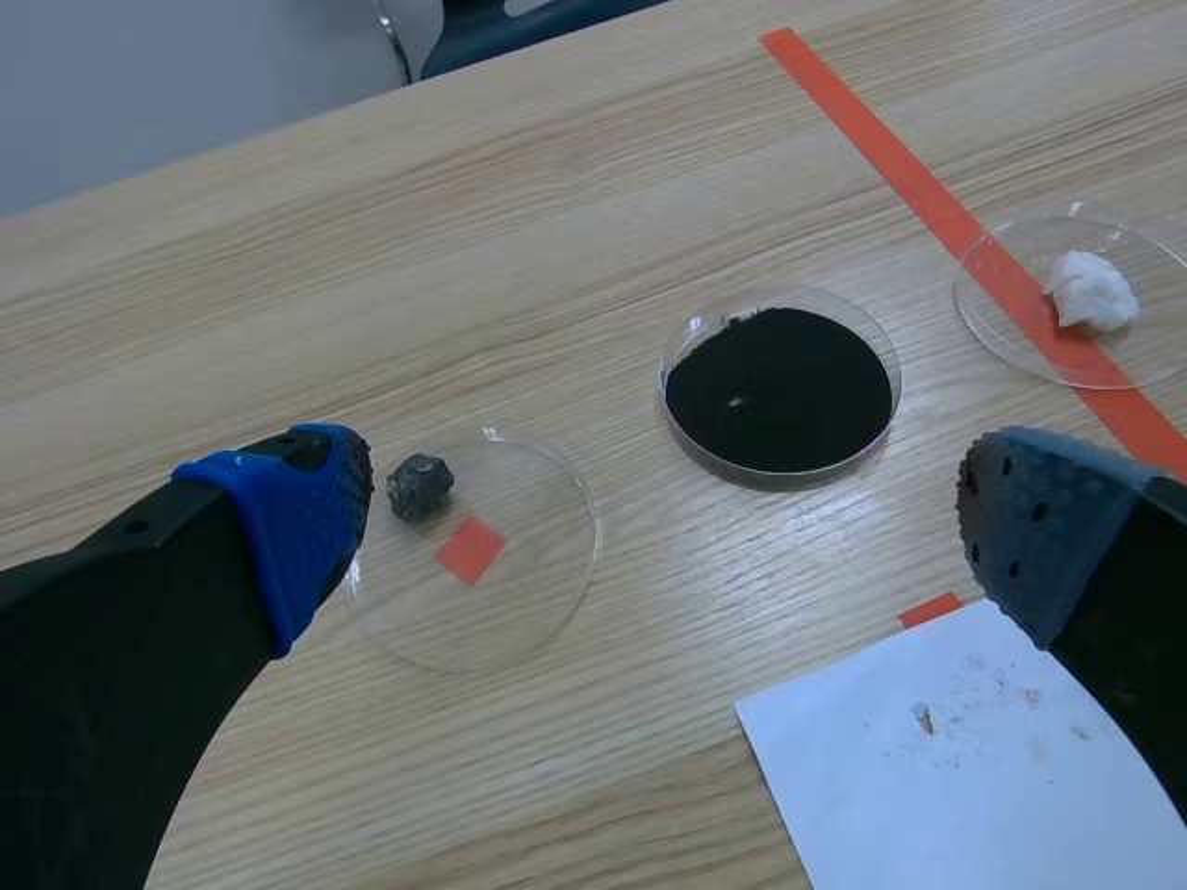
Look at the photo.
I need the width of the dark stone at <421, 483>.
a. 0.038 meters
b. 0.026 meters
b. 0.026 meters
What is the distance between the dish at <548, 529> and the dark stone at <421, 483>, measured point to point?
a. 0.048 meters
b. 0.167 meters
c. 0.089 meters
a. 0.048 meters
